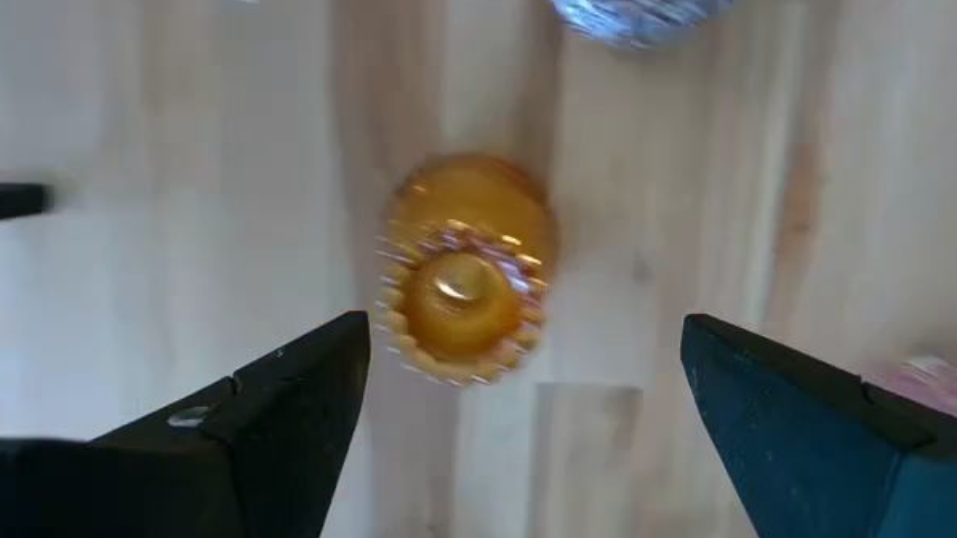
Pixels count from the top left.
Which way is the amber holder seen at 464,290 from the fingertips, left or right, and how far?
0.5 in left
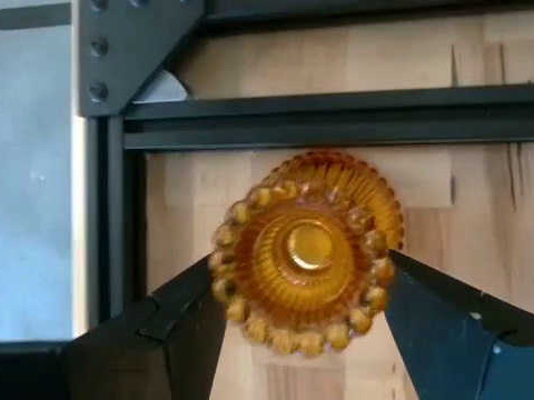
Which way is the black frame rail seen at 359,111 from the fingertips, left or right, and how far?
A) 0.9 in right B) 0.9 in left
A
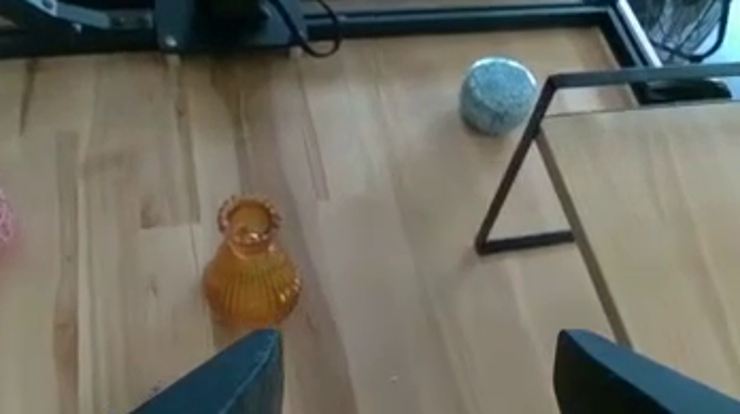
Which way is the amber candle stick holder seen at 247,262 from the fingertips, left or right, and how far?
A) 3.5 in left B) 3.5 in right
A
